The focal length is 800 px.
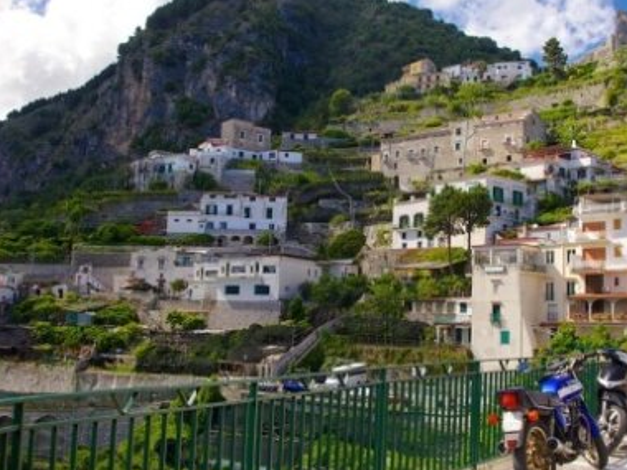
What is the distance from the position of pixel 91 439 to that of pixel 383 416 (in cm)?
314

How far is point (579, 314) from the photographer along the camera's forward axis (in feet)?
148

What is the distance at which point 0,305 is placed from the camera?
63.7m

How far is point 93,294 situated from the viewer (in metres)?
65.2

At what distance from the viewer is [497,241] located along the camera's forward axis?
54.6 metres

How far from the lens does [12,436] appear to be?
13.8 feet

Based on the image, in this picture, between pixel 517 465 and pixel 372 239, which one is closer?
pixel 517 465

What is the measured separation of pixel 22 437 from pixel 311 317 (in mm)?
49375

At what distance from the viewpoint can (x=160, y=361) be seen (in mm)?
50179

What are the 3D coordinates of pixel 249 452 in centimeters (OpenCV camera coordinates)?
(-44, 153, 565)

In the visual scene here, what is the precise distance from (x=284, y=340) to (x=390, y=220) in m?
22.8

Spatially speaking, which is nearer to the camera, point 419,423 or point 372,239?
point 419,423

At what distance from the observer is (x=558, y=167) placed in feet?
222

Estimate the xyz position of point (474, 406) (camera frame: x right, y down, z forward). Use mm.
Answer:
(1700, 1815, 8339)

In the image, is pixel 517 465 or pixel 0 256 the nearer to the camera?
pixel 517 465

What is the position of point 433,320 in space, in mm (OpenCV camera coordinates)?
(7448, 5344, 49293)

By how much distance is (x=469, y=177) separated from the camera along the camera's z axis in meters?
64.2

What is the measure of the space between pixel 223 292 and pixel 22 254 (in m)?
22.8

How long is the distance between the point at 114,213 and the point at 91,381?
32.8 metres

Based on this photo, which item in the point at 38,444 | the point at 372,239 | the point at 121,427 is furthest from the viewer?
the point at 372,239

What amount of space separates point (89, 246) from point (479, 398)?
6432cm

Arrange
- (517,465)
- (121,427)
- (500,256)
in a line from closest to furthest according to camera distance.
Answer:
(121,427) < (517,465) < (500,256)

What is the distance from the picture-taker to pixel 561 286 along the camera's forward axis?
47.0 meters
